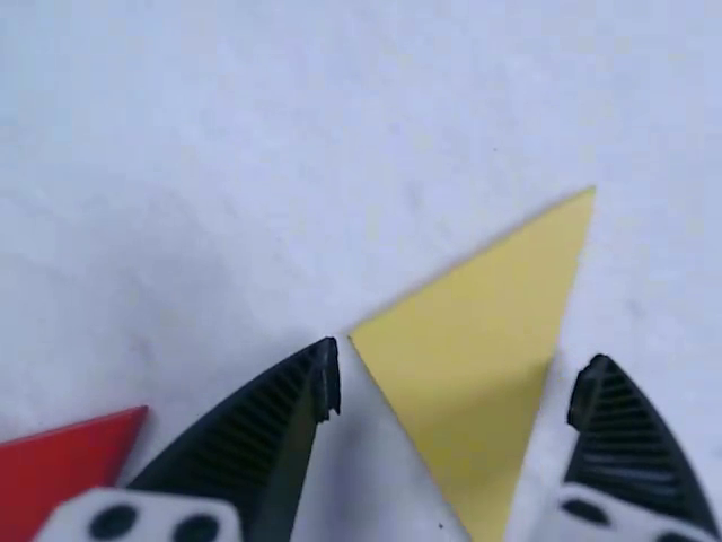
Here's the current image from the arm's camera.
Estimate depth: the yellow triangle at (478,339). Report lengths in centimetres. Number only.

13.8

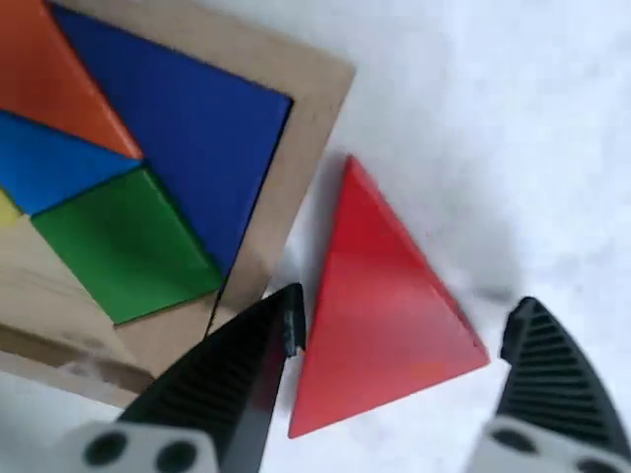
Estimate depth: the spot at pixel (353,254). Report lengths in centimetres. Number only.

11.0

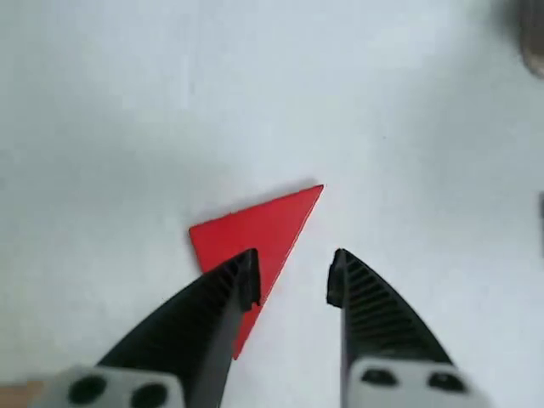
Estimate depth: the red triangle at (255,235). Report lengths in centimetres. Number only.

19.5

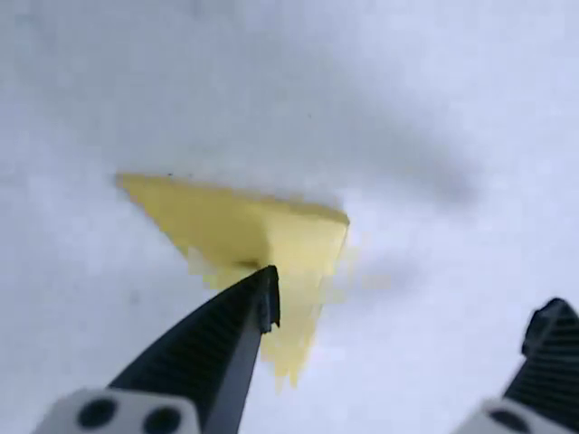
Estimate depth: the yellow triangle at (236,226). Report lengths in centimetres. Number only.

13.9

